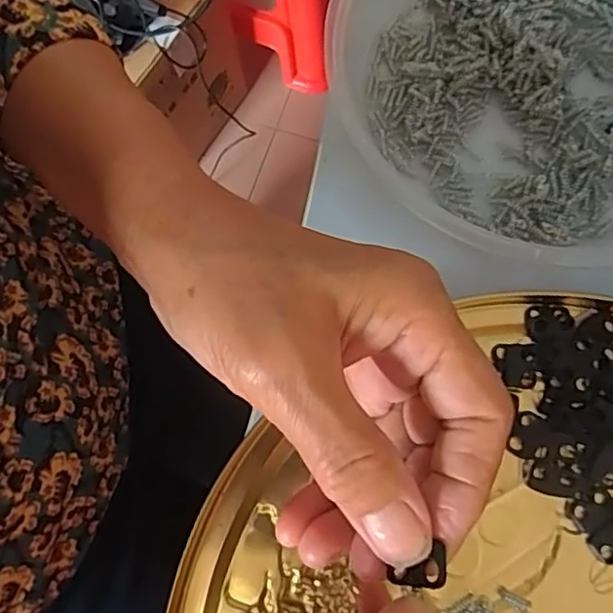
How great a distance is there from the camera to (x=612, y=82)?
0.287 metres

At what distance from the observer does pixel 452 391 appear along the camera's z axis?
17.6 centimetres

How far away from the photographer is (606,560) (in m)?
0.252

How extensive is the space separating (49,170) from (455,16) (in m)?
0.204

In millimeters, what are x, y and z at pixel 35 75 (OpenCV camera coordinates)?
(-110, -95, 233)

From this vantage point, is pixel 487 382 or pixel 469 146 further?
pixel 469 146

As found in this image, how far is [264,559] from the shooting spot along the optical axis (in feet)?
0.845

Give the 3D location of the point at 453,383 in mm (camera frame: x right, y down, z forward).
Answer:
(41, 20, 175)

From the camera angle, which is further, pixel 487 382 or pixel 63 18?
pixel 63 18

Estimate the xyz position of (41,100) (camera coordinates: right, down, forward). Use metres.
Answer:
(-0.106, -0.084, 0.232)

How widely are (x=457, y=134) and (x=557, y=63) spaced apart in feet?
0.181

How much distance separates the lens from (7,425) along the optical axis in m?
0.277

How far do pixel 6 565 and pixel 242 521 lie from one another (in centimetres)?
12.7

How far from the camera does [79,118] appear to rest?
22.2 centimetres

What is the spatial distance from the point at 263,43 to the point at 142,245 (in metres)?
0.894

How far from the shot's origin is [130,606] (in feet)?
1.243

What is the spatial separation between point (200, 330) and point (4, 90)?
153 millimetres

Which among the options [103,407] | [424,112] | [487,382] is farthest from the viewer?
[103,407]

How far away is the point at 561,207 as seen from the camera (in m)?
0.271

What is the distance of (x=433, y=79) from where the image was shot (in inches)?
11.03

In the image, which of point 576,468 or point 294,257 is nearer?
point 294,257

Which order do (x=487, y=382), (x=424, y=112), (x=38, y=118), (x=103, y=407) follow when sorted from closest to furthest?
(x=487, y=382) < (x=38, y=118) < (x=424, y=112) < (x=103, y=407)

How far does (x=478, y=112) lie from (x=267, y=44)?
2.575ft
